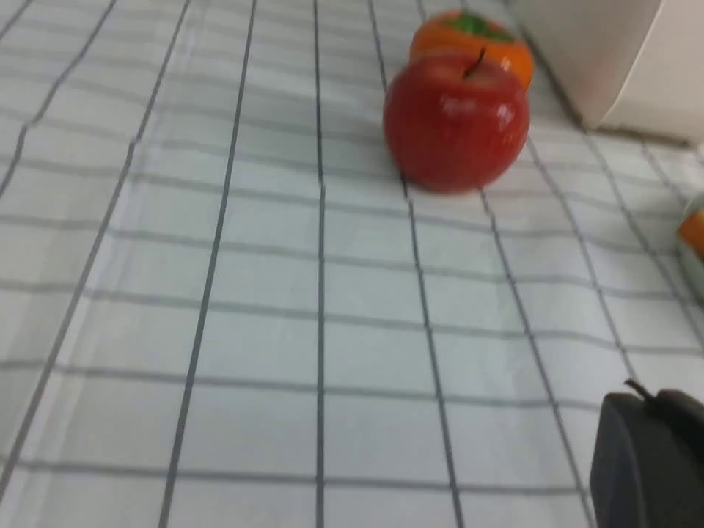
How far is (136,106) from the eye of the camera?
15.94 inches

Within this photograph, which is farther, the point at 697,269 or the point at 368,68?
the point at 368,68

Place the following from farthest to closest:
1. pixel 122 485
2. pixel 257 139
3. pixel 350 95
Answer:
pixel 350 95
pixel 257 139
pixel 122 485

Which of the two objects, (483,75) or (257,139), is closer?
(483,75)

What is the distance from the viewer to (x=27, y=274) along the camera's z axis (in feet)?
0.91

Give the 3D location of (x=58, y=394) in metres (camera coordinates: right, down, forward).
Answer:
(-0.101, 0.045, 0.236)

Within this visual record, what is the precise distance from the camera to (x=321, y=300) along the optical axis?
0.30m

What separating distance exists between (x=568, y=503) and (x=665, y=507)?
0.593ft

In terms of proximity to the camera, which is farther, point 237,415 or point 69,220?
point 69,220

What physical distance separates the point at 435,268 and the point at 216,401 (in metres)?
0.14

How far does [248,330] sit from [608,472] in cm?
19.4

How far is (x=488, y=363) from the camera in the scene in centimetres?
29.6

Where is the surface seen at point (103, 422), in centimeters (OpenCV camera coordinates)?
(-8.4, 5.4, 23.1)

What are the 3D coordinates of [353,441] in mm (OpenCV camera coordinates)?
(0, 66, 247)

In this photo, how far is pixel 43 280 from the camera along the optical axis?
0.28 metres

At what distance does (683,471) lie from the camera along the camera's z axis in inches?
3.43

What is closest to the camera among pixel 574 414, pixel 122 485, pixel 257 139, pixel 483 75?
pixel 122 485

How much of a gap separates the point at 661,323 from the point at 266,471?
23.4 cm

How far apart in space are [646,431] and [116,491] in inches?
6.74

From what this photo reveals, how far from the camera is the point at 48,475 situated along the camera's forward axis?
212 mm

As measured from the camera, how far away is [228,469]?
8.91 inches

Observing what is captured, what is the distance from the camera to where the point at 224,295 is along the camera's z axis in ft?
0.96

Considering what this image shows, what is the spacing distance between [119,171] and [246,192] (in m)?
0.06
